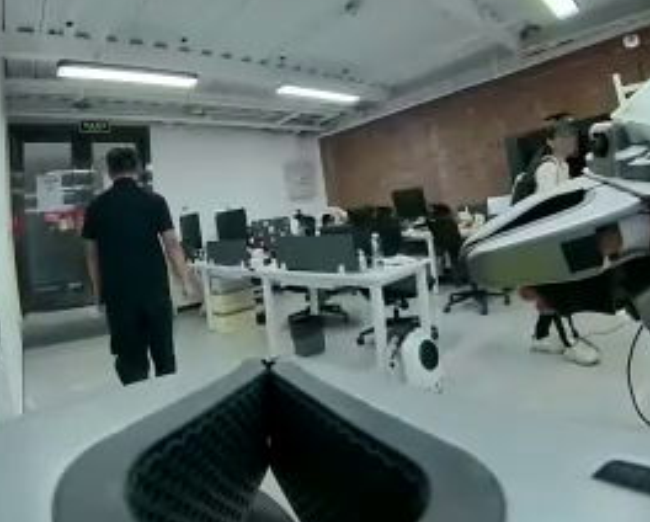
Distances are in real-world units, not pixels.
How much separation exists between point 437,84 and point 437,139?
2.289 ft

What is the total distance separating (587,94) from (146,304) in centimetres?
443.0

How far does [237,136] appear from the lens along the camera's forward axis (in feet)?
16.100

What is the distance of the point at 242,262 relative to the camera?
10.346ft

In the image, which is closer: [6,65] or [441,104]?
[6,65]

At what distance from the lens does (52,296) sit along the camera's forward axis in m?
3.784

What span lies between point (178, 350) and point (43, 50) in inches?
112.90

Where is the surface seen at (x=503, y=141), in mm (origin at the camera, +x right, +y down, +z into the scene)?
(2096, -1295, 3993)

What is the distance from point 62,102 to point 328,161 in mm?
3841

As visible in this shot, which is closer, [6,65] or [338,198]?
[6,65]

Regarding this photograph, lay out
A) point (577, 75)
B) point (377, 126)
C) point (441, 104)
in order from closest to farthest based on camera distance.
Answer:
point (577, 75)
point (441, 104)
point (377, 126)

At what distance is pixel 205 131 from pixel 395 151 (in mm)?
2639

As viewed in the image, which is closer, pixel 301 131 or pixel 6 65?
pixel 6 65

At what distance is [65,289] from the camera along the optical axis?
12.744 feet

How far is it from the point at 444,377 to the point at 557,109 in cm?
310.4

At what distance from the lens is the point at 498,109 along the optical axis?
3957mm

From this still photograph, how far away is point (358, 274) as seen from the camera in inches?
89.60

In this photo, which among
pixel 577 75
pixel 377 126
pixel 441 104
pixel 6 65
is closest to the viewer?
pixel 6 65

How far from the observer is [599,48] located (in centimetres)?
308.9

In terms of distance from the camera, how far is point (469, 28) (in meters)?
3.213

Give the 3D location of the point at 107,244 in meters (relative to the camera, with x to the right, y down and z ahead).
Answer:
(-1.145, -0.047, 1.774)

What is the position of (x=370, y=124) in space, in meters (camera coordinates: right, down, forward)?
(0.699, -1.962, 5.158)

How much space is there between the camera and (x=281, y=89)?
353.2 cm
